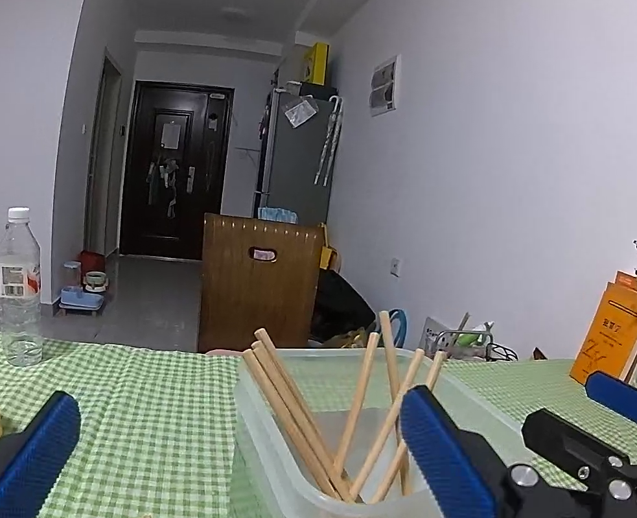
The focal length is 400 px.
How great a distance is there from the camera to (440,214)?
67.65 inches

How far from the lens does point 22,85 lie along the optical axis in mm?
1916

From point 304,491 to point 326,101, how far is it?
125.83 inches

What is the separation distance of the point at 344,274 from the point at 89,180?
2360 millimetres

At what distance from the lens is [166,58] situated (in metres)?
4.108

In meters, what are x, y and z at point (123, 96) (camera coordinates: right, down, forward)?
(-2.057, -1.836, 3.750)

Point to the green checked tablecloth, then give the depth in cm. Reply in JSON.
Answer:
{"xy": [140, 428], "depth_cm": 39.2}

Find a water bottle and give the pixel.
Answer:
[20, 292]

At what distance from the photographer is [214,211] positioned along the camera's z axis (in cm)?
466.3

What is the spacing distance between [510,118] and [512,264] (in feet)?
1.702

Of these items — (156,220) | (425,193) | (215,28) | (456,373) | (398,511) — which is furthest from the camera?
(156,220)

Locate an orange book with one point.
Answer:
[613, 330]

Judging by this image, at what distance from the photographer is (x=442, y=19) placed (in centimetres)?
166.4

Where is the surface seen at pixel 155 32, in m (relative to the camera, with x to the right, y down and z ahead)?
(-1.710, -2.622, 3.727)

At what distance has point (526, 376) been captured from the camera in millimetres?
761

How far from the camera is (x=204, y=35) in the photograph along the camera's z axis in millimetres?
3898

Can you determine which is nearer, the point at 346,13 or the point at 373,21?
the point at 373,21

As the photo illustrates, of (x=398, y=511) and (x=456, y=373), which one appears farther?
(x=456, y=373)

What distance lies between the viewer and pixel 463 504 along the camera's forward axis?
0.074 m

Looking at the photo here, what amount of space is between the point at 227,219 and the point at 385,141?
1.370 meters
